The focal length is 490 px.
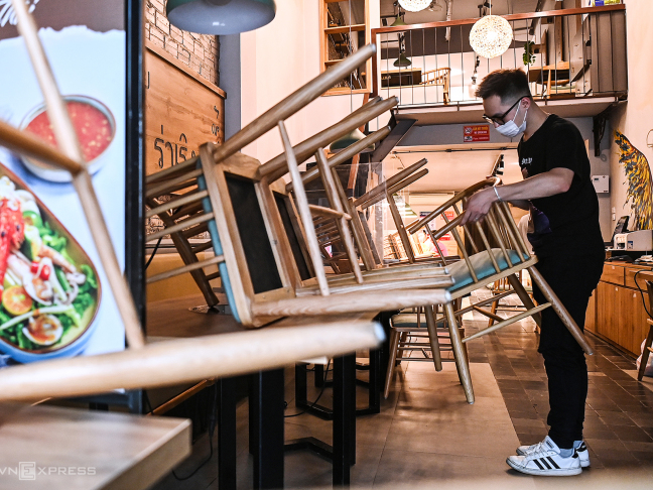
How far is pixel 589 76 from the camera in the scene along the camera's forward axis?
7.24m

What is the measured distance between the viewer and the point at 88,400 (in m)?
0.70

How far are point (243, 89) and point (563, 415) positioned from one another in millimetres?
4257

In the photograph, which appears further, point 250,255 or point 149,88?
point 149,88

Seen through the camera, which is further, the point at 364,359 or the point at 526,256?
the point at 364,359

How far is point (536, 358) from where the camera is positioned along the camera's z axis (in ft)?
14.8

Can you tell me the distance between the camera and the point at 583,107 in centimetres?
684

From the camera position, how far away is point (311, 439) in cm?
231

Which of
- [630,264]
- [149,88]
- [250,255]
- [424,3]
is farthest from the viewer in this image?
[424,3]

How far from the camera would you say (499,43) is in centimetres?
677

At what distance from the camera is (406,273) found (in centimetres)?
124

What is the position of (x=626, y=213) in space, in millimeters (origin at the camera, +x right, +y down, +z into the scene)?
(3848, -407, 6250)

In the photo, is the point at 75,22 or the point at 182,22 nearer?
the point at 75,22

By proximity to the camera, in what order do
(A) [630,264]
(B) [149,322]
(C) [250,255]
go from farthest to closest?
(A) [630,264]
(B) [149,322]
(C) [250,255]

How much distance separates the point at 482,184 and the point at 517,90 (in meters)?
0.56

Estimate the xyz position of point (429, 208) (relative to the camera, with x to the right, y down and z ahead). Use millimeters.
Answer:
(3789, -1349, 17859)

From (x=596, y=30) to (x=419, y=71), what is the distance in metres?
3.63

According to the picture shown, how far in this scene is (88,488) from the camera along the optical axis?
371 mm

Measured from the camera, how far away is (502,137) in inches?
314

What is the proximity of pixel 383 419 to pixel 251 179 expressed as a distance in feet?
6.71

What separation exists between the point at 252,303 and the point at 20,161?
46cm

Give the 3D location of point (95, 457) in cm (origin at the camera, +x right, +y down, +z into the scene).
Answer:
(-20, 19, 43)

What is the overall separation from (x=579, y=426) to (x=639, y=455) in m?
0.51
